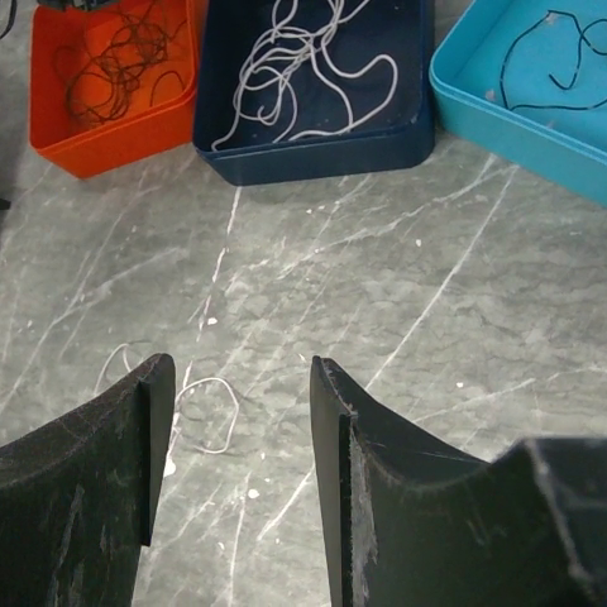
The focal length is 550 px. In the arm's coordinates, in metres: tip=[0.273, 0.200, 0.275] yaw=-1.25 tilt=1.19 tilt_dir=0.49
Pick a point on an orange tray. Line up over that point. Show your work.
Orange tray: pixel (90, 144)
Where the gripper would land: (402, 425)
Gap right in the picture ≈ -0.256 m
Gap up in the picture ≈ 0.256 m
Picture right, in the arm's axes = (cos(yaw), sin(yaw)) = (cos(-1.25), sin(-1.25)) = (0.315, -0.949)
Picture up, in the arm's axes = (-sin(yaw), cos(yaw)) = (0.949, 0.315)
Move = gap right × picture right + gap up × picture up = -0.256 × (0.315, -0.949) + 0.256 × (0.949, 0.315) = (0.162, 0.324) m
Target = tip + move = (0.273, 0.200) + (0.162, 0.324) = (0.435, 0.524) m
Length of the move = √(0.162² + 0.324²) = 0.362 m
Lined up to begin with (within 0.02 m)? 0.362 ≥ 0.02, so no
